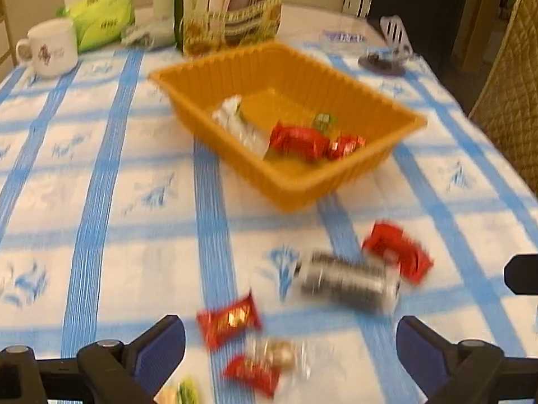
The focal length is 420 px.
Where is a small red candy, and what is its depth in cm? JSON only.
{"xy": [228, 318], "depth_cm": 30.5}
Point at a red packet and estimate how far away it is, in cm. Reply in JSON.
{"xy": [396, 251], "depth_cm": 36.7}
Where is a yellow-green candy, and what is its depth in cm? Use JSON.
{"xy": [185, 397], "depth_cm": 26.4}
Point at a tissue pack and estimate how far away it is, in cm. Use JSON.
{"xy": [101, 17], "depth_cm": 66.3}
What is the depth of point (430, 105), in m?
0.621
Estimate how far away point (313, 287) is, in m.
0.339
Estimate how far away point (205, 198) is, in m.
0.420
